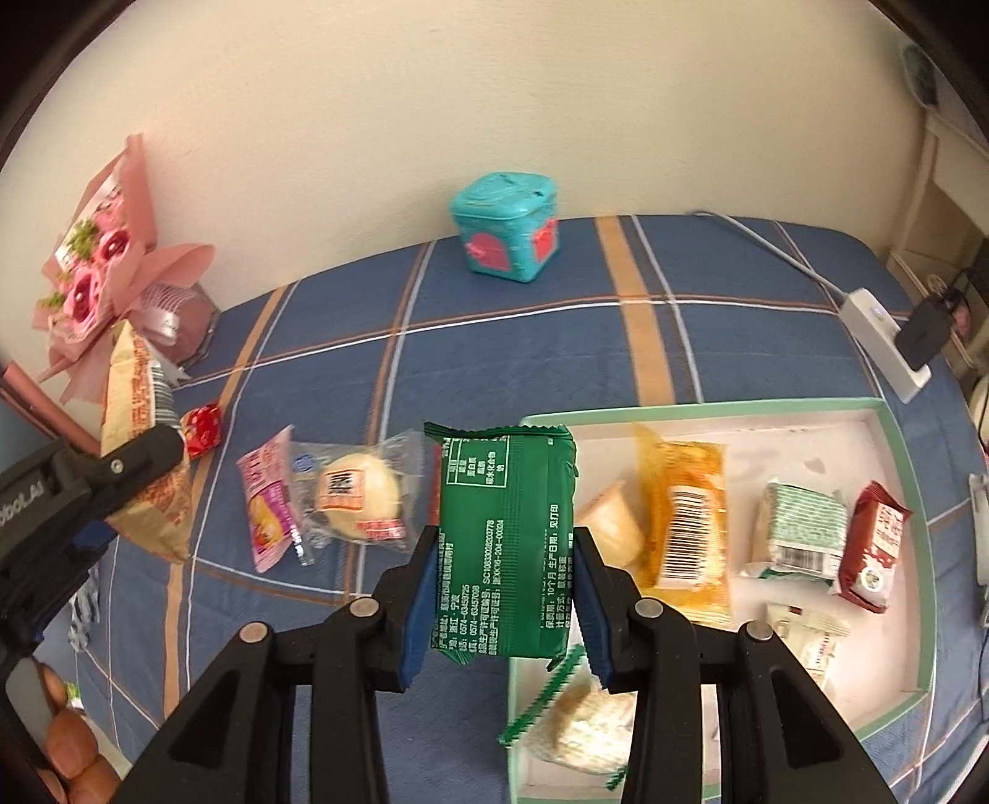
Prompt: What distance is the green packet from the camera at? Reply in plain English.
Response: The distance between the lens and the green packet is 106 millimeters.

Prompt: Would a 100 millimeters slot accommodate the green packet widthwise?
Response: Yes

